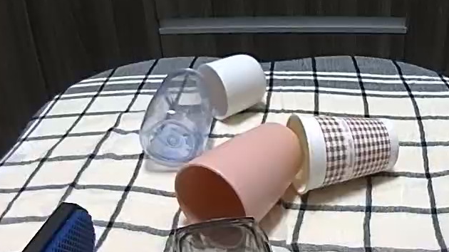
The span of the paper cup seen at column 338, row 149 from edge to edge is 5.6 cm.
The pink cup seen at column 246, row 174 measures 6.8 cm across.
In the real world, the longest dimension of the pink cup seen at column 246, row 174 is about 11.2 cm.
